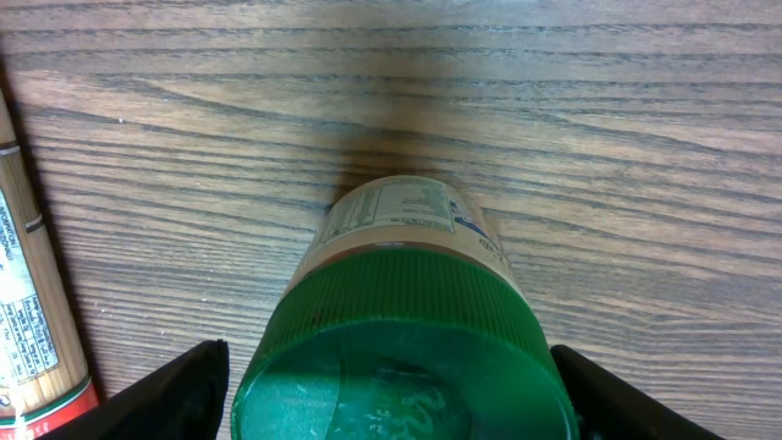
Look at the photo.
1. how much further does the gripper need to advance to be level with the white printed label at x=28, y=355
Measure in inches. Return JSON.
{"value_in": 1.7}
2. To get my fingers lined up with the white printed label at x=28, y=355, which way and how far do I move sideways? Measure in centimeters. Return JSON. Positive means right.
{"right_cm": -13.8}
